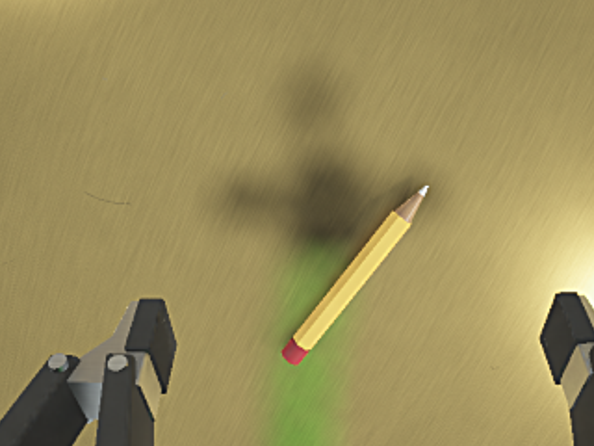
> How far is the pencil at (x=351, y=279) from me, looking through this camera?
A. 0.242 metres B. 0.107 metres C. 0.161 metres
A
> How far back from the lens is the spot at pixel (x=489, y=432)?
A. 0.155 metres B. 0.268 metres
B
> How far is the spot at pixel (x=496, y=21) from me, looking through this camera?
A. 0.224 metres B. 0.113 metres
A
